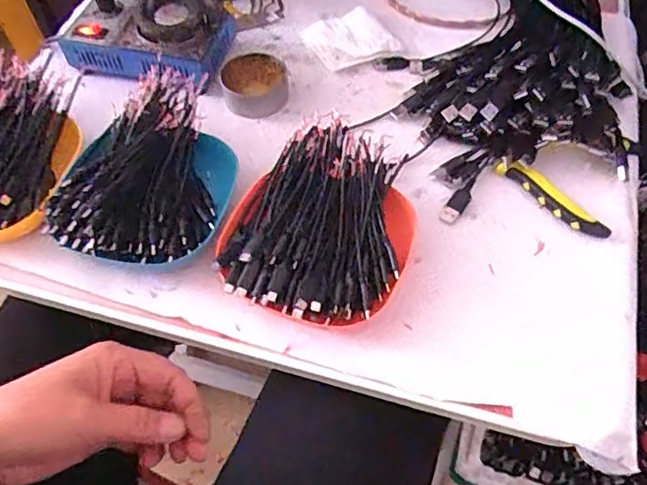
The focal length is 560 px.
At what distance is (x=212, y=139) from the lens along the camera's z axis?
493mm

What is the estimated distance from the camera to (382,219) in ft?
1.432

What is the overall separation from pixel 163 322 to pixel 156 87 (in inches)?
8.11

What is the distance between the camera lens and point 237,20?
1.962 feet

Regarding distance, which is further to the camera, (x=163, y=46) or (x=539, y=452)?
(x=539, y=452)

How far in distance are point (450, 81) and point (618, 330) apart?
0.884ft

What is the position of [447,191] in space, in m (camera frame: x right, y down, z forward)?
(0.106, -0.044, 0.484)

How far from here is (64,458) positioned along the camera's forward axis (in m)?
0.323

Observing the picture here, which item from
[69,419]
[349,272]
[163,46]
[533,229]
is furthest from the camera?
[163,46]

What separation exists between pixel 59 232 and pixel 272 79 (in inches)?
10.05

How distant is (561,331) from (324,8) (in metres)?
0.443

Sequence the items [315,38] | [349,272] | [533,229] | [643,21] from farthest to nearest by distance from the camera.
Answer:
[643,21] > [315,38] > [533,229] > [349,272]

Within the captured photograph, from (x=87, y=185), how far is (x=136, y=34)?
0.601ft

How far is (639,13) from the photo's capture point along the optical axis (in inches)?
28.21

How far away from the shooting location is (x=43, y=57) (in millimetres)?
559

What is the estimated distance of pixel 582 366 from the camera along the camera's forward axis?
0.400 metres

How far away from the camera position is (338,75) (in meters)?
0.576

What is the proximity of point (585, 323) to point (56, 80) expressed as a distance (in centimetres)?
49.5

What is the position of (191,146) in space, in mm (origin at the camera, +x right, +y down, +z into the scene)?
(-114, -83, 486)

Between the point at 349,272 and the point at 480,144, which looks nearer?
the point at 349,272

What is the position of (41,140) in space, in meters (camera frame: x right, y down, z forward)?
(-0.243, -0.088, 0.486)

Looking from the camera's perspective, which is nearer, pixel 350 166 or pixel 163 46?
pixel 350 166

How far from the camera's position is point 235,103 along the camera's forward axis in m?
0.546
